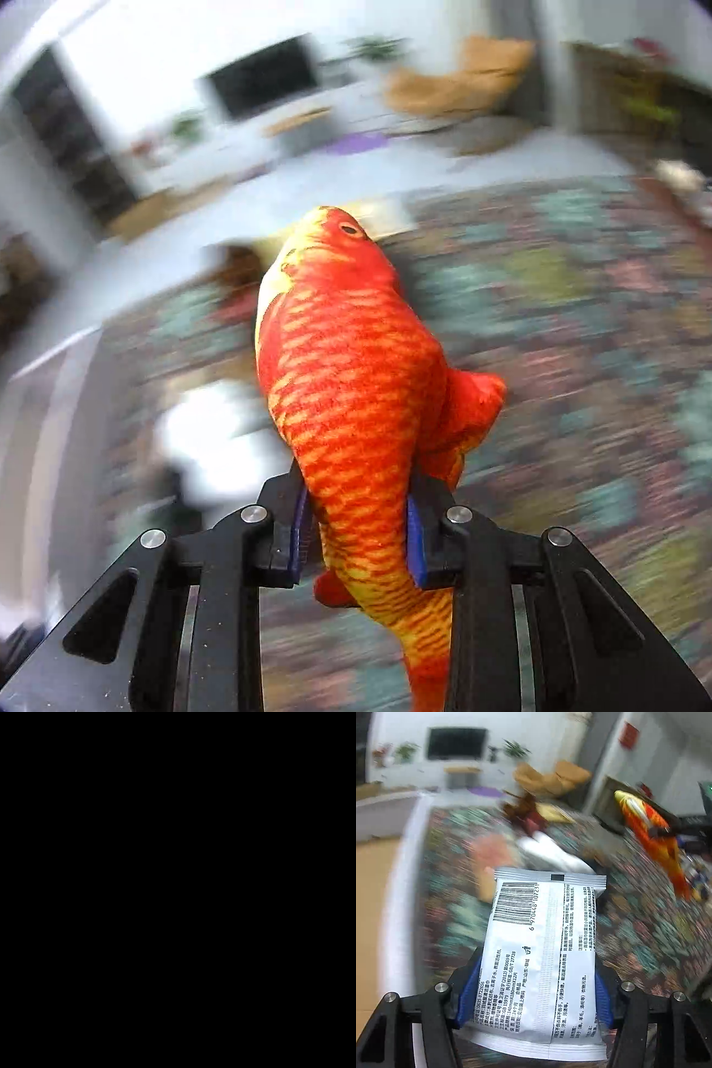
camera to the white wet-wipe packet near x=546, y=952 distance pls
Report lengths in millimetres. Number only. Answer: 100
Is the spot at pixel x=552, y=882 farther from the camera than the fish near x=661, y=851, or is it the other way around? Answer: fish near x=661, y=851
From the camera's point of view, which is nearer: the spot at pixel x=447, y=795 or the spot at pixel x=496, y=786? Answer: spot at pixel x=447, y=795
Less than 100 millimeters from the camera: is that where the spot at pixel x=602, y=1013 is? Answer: yes
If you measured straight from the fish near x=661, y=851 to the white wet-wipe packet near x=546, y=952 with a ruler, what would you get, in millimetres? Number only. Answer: 273
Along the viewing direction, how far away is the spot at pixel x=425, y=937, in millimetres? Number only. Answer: 209
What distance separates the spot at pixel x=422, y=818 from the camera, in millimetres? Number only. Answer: 235
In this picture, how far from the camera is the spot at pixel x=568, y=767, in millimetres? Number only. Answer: 2040
